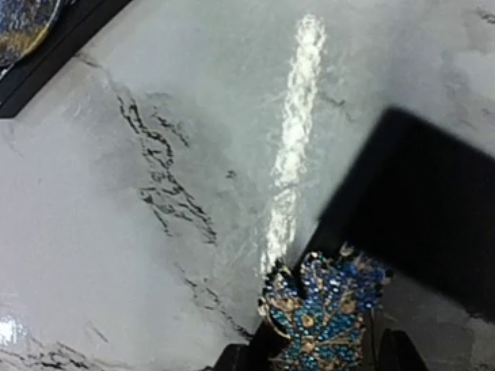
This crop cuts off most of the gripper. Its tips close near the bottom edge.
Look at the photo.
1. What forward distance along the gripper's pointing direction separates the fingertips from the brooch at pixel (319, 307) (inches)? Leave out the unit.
0.3
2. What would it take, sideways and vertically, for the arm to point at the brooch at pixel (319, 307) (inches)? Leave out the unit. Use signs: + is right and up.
[0.1, 0.4]
